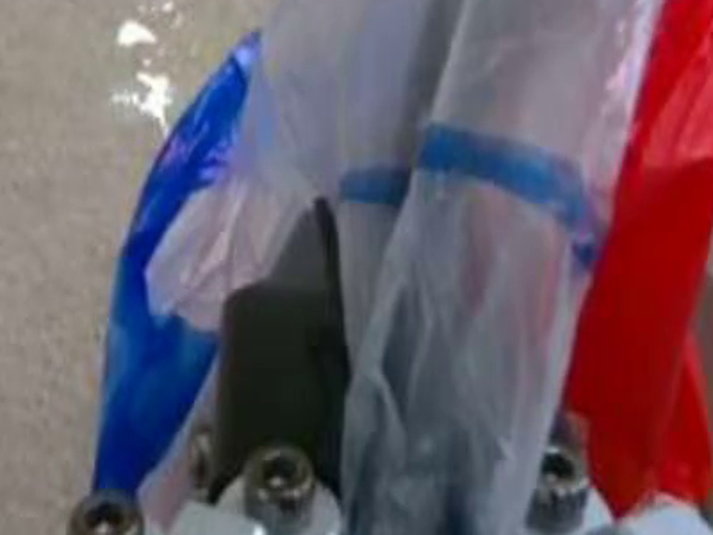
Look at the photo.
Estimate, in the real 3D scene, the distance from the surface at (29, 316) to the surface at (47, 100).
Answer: They're about 3.0 inches apart.
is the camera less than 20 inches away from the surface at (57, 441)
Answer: yes
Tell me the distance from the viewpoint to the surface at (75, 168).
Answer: The depth is 15.6 inches.
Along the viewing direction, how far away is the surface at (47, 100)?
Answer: Depth: 15.5 inches.
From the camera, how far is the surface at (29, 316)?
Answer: Around 14.8 inches.
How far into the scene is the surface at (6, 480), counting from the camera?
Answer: Its depth is about 14.2 inches.
